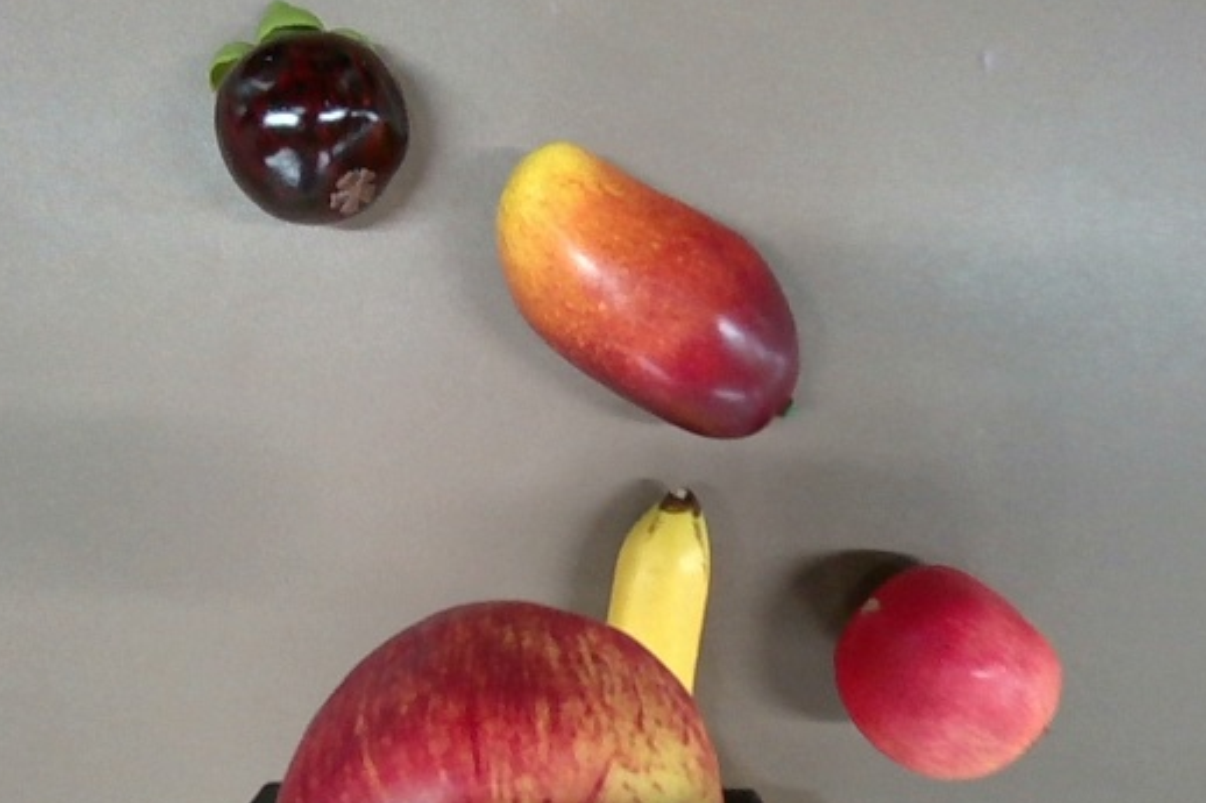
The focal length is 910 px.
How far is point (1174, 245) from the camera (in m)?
0.339
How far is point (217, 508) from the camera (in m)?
0.361
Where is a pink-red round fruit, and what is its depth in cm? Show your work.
Location: (948, 680)
Opposite edges: (869, 600), (1022, 753)
Span in pixels = √((1022 - 869)² + (753 - 600)²) = 216 px
Real span ≈ 7.5 cm
Distance from the camera = focal length · real span / span in pixels = 910 · 7.5 / 216 = 31.6 cm
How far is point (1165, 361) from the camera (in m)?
0.352
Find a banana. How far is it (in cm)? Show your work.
Location: (660, 587)
Opposite edges: (613, 579), (707, 594)
Span in pixels = √((707 - 613)² + (594 - 579)²) = 95 px
Real span ≈ 3.6 cm
Distance from the camera = focal length · real span / span in pixels = 910 · 3.6 / 95 = 34.5 cm
